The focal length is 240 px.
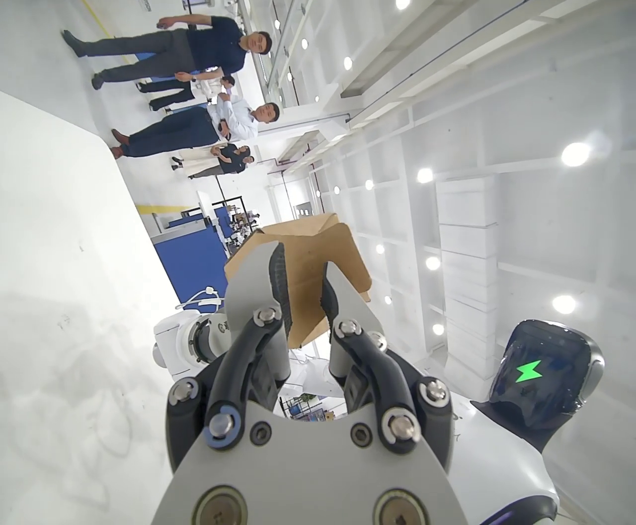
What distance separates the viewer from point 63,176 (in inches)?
14.32

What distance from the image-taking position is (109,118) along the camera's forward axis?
218.7 centimetres

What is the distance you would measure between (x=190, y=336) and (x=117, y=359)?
6.45 inches

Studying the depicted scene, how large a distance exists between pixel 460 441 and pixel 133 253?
725 millimetres

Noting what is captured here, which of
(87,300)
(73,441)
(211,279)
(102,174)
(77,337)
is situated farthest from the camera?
(211,279)

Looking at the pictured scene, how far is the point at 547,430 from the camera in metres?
0.41

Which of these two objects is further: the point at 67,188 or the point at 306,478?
the point at 67,188

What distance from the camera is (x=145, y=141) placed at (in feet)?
6.94

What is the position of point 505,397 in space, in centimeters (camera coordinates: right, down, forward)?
(40.9, 26.8, 46.7)

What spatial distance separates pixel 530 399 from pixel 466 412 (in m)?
0.16

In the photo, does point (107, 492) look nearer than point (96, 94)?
Yes

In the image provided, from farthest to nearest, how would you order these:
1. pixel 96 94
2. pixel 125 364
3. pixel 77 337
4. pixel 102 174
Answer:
1. pixel 96 94
2. pixel 102 174
3. pixel 125 364
4. pixel 77 337

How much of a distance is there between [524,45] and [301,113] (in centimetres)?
323.1

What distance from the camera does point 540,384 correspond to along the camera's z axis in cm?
43.2

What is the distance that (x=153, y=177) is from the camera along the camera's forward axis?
3014 mm

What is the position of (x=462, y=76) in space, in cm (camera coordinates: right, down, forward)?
(192.5, -241.2, 278.9)

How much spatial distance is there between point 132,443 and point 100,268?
0.28 metres

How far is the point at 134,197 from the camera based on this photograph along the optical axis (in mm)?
2285

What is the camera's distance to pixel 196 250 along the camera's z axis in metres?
1.15

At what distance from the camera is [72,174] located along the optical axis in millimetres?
388

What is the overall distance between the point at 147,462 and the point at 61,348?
0.22 meters

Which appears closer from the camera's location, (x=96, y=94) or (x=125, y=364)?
(x=125, y=364)

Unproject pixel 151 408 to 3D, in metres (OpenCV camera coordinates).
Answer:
(-0.278, 0.246, 0.400)
